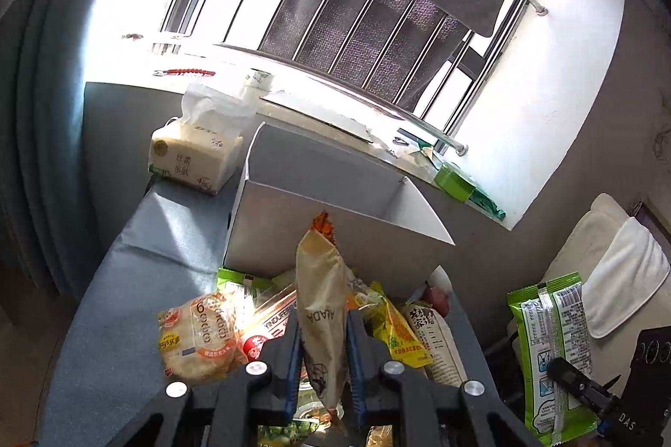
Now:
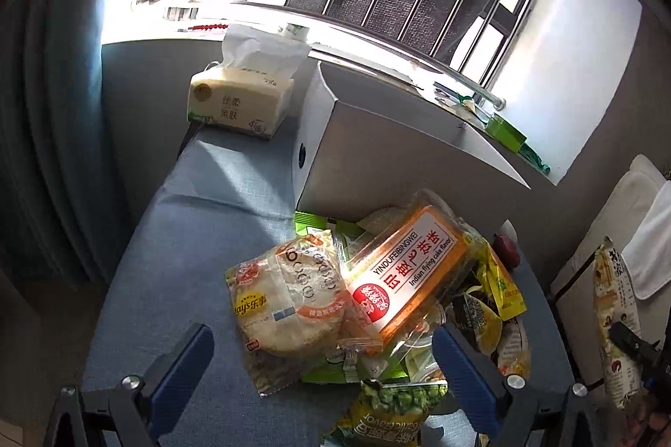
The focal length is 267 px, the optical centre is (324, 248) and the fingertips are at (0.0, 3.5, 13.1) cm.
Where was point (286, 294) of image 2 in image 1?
[192, 337]
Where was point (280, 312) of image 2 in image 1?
[186, 350]
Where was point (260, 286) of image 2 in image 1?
[177, 329]
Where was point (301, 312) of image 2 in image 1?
[199, 352]
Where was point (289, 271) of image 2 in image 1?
[197, 320]
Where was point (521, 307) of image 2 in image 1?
[419, 362]
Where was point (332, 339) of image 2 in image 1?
[223, 374]
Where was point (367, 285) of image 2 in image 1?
[257, 336]
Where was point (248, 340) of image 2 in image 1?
[165, 367]
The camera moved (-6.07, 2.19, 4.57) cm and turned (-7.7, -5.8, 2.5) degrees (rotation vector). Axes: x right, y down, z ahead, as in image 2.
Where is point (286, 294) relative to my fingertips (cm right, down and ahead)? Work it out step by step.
Same point in image 1: (192, 337)
Lens distortion: too large to triangulate
Estimated depth: about 16.0 cm
Right of the camera = (x - centre x) * depth / focal length = (286 - 324) * 16.0 / 267 = -2.3 cm
Down from the camera = (y - centre y) * depth / focal length = (294 - 248) * 16.0 / 267 = 2.8 cm
Offset = (right, down, depth) - fingertips = (-2.3, 2.8, 16.0) - (0.0, 3.5, 13.1) = (-2.3, -0.7, 2.9) cm
Between the fingers? no
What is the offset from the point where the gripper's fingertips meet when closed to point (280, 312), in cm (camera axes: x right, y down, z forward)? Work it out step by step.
Same point in image 1: (186, 350)
Lens distortion: too large to triangulate
Estimated depth: about 15.4 cm
Right of the camera = (x - centre x) * depth / focal length = (280 - 324) * 15.4 / 267 = -2.5 cm
Down from the camera = (y - centre y) * depth / focal length = (312 - 248) * 15.4 / 267 = 3.7 cm
Offset = (right, down, depth) - fingertips = (-2.5, 3.7, 15.4) - (0.0, 3.5, 13.1) = (-2.5, 0.2, 2.3) cm
Between the fingers? no
